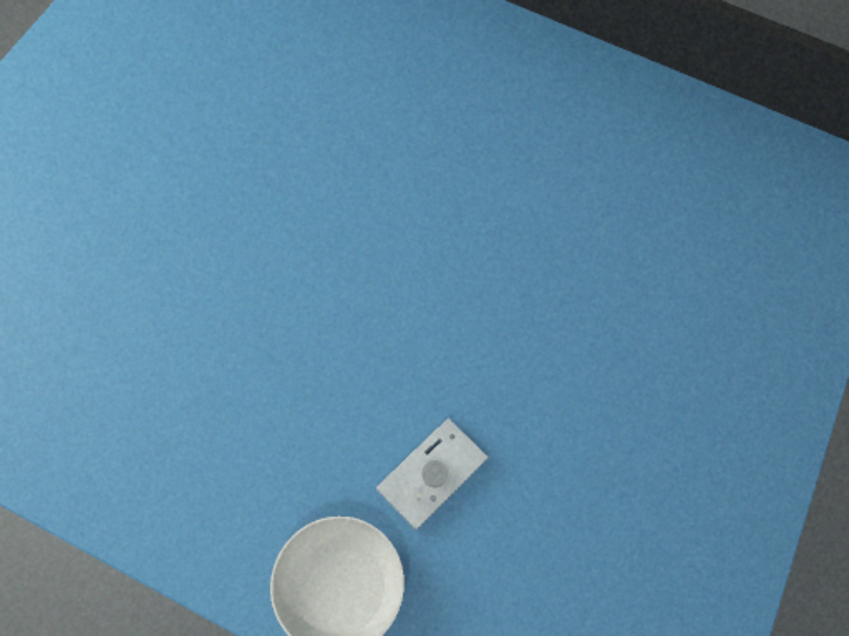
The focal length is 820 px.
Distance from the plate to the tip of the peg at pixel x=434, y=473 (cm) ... 0.7 cm
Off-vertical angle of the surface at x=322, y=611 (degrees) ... 90°
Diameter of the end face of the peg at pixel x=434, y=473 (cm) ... 2.8 cm
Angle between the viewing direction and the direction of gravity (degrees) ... 22°
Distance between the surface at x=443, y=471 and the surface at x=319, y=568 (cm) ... 16.4 cm
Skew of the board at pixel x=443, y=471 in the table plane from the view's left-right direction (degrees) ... 45°
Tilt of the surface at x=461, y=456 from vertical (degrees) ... 90°
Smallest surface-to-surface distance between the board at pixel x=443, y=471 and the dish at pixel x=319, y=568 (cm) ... 3.3 cm
